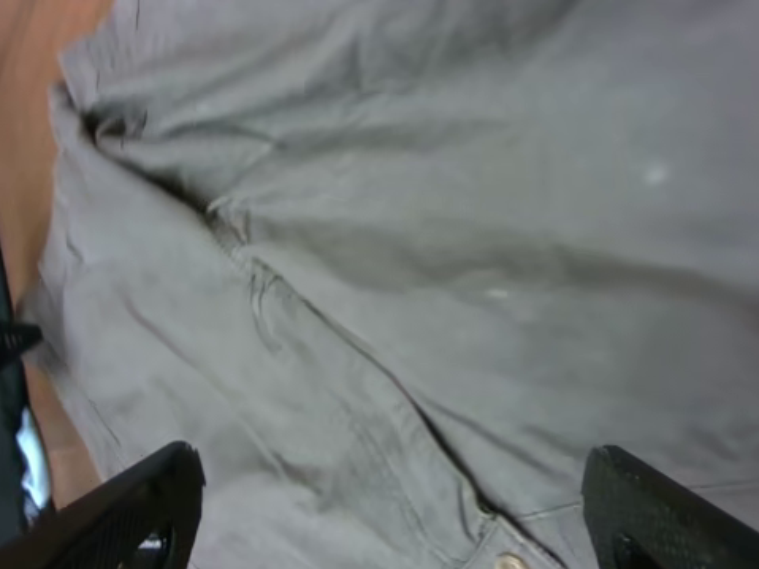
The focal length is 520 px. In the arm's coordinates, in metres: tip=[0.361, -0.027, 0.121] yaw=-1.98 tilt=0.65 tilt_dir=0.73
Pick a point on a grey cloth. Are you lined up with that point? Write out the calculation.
Grey cloth: at (492, 206)
Spot straight below the gripper: (585, 324)
Offset right in the image ≈ -0.041 m
Offset up in the image ≈ 0.045 m
Image right, in the arm's axes = (cos(yaw), sin(yaw)) = (cos(-1.98), sin(-1.98)) = (-0.398, -0.917)
Image up, in the arm's axes = (-sin(yaw), cos(yaw)) = (0.917, -0.398)
Move = offset right * image right + offset up * image up = -0.041 * (-0.398, -0.917) + 0.045 * (0.917, -0.398) = (0.058, 0.020) m
Target = tip + move = (0.361, -0.027) + (0.058, 0.020) = (0.419, -0.007) m
Length of the move = sqrt(0.058^2 + 0.020^2) = 0.061 m
Lined up (within 0.02 m)? 0.061 >= 0.02, so no
